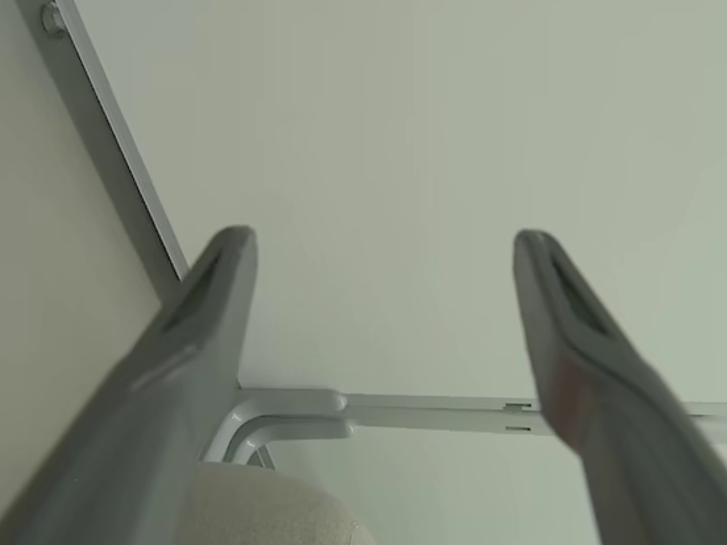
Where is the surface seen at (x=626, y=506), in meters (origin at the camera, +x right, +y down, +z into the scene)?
(0.028, 0.024, 0.069)

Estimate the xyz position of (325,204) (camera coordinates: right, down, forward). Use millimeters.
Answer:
(-40, -75, 702)

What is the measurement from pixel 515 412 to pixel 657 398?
2.837 feet

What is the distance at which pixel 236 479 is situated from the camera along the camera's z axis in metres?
0.67

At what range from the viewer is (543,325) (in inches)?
3.55

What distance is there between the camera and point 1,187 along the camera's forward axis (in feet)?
2.01

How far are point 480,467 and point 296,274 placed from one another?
1.456 ft

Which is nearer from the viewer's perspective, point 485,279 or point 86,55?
point 86,55

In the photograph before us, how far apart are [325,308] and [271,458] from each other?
1.283 ft

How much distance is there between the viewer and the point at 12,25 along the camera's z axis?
0.62 m

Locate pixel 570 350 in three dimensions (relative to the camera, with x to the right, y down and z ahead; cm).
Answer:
(2.6, 1.0, 8.2)

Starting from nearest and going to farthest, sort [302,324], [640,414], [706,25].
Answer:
[640,414] < [706,25] < [302,324]

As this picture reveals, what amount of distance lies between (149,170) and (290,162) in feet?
0.55

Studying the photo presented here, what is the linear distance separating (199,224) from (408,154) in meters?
0.27

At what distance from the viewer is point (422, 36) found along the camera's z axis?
0.55m

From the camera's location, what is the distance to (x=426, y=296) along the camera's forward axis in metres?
0.77

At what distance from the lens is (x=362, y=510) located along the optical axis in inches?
45.19

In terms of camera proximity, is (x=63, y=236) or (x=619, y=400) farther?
(x=63, y=236)

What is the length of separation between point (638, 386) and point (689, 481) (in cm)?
1.3

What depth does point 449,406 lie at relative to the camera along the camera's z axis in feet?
3.00

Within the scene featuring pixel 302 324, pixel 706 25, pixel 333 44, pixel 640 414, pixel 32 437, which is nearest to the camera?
pixel 640 414

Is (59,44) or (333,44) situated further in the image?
(59,44)

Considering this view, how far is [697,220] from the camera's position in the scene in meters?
0.63
